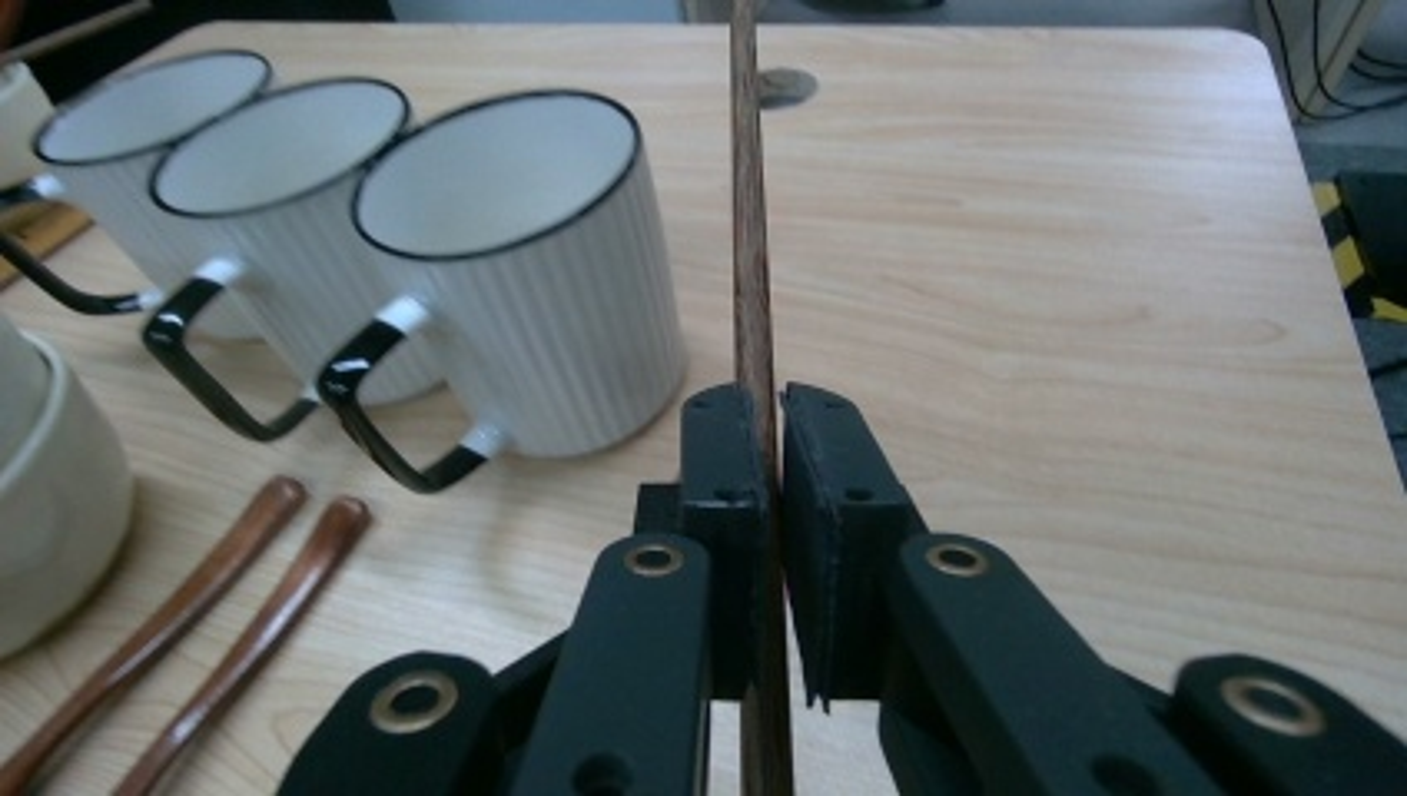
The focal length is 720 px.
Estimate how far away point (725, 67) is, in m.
0.441
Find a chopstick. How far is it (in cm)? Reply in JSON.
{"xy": [277, 505], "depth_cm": 25.4}
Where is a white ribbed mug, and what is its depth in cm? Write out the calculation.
Position in the image: (506, 207)
Edges: (447, 116), (524, 452)
Apparent size = √((524 − 447)² + (452 − 116)²) = 345 px
Physical size ≈ 11.4 cm
Distance = focal length × physical size / apparent size = 720 × 11.4 / 345 = 23.8 cm
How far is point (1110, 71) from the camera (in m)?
0.382
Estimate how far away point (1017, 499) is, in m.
0.224
